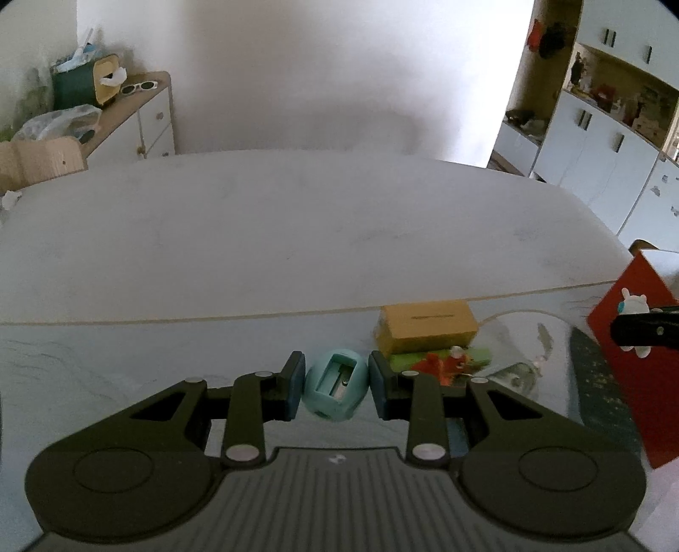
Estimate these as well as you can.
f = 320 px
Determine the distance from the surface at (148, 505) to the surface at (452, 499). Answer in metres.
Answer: 0.053
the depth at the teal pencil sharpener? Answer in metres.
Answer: 0.125
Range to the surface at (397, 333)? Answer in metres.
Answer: 0.192
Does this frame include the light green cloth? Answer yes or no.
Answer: No.
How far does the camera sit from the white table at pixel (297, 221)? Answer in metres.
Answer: 0.289
